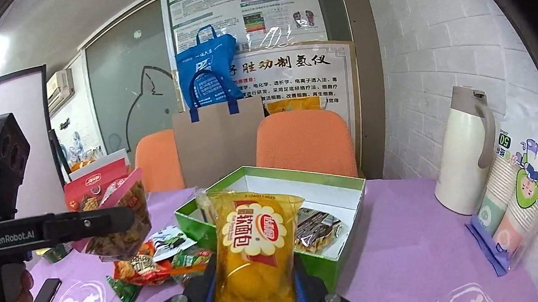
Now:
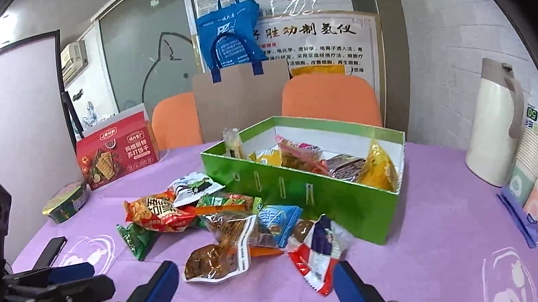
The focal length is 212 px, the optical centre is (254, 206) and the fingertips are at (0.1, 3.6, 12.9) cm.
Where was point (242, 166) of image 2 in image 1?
[208, 229]
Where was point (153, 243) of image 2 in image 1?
[138, 293]
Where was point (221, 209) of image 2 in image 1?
[191, 268]
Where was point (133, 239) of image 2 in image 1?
[121, 291]
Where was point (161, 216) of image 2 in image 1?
[143, 273]
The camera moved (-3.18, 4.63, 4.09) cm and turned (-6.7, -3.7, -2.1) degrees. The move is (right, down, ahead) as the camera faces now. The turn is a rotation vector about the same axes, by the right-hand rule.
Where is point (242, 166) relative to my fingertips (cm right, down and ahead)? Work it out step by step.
Same point in image 1: (208, 229)
Lens distortion: small
With the camera's turn undone = (208, 229) rotated by (6.7, 3.7, 2.1) degrees = (222, 203)
Parallax in y = 203 - 166 = 37 px
Pixels from centre = 203 - 206 = -3 px
Depth = (focal length * move down - pixels from centre * move ahead) / parallax = (212 * 4.63 - (-3) * 4.09) / 37 = (981.56 - (-12.27)) / 37 = 993.83 / 37 = 26.9 cm
Right of the camera = (x - centre x) * depth / focal length = (242 - 254) * 26.9 / 212 = -1.5 cm
Down from the camera = (y - centre y) * depth / focal length = (166 - 206) * 26.9 / 212 = -5.1 cm
Offset = (right, down, depth) - fingertips = (-1.5, -5.1, 26.9) - (0.1, 3.6, 12.9) = (-1.6, -8.7, 14.0) cm
Would the fingertips close on that exact spot? no
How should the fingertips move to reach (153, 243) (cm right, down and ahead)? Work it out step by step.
Same point in image 1: (138, 293)
Lens distortion: too large to triangulate
Estimated depth ≈ 26.3 cm
Right of the camera ≈ -13.8 cm
Down from the camera ≈ 5.2 cm
Offset = (right, down, depth) - fingertips = (-13.8, 5.2, 26.3) - (0.1, 3.6, 12.9) = (-13.9, 1.6, 13.4) cm
Would the fingertips close on that exact spot? no
